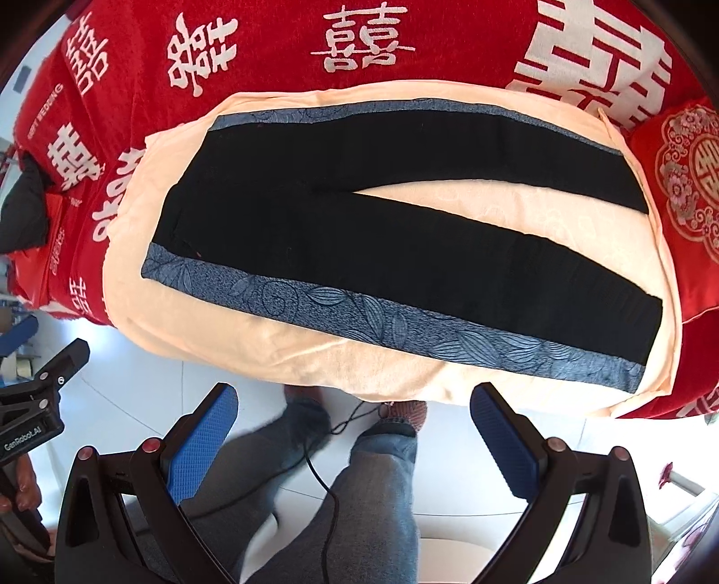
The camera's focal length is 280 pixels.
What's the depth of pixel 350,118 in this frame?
37.2 centimeters.
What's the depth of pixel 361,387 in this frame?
36.3 centimeters.
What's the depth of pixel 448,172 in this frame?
30.9 centimeters.
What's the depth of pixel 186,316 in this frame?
38.5 centimeters.
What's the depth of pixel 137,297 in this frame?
40.3 centimeters.
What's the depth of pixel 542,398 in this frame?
28.7 centimeters.
